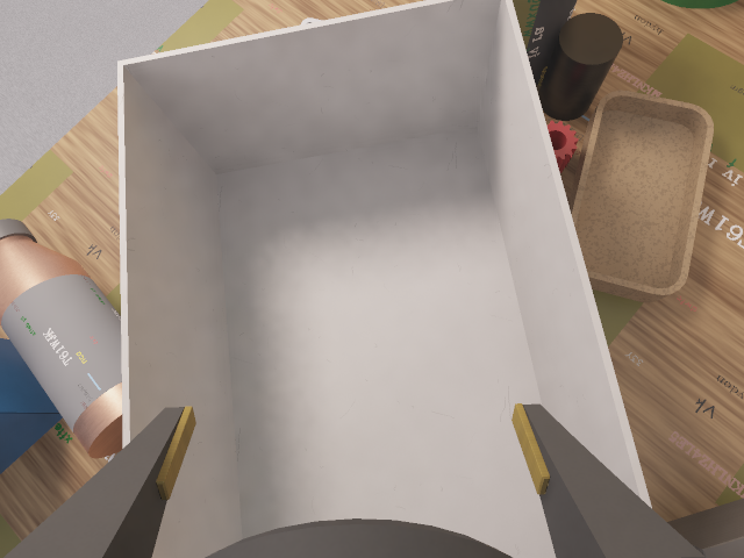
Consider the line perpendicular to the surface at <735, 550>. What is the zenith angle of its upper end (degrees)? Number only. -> 0
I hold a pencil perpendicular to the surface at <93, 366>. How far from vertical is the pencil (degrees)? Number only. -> 21
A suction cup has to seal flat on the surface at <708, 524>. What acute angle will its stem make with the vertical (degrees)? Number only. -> 90
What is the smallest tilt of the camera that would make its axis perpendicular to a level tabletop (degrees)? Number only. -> 16
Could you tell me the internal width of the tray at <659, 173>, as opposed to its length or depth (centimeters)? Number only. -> 6.0
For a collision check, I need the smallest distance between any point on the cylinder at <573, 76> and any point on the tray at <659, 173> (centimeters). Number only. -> 0.5
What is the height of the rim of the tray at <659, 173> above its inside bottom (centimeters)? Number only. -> 1.6
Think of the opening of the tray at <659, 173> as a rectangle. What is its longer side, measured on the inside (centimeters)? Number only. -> 11.6
